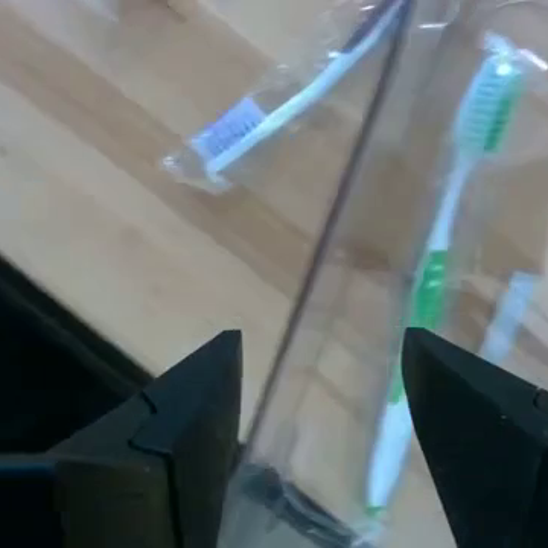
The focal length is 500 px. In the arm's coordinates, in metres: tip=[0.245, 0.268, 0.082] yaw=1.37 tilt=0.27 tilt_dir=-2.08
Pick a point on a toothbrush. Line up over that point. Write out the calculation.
Toothbrush: at (493, 92)
Going straight down, the gripper lands at: (371, 258)
Offset right in the picture ≈ 0.036 m
Offset up in the picture ≈ 0.059 m
Picture right, in the arm's axes = (cos(yaw), sin(yaw)) = (cos(1.37), sin(1.37)) = (0.199, 0.980)
Picture up, in the arm's axes = (-sin(yaw), cos(yaw)) = (-0.980, 0.199)
Move = offset right × picture right + offset up × picture up = 0.036 × (0.199, 0.980) + 0.059 × (-0.980, 0.199) = (-0.051, 0.047) m
New position = tip + move = (0.245, 0.268) + (-0.051, 0.047) = (0.194, 0.315) m
Distance to move = √((-0.051)² + 0.047²) = 0.069 m
Lined up already (within 0.02 m)? 0.069 ≥ 0.02, so no
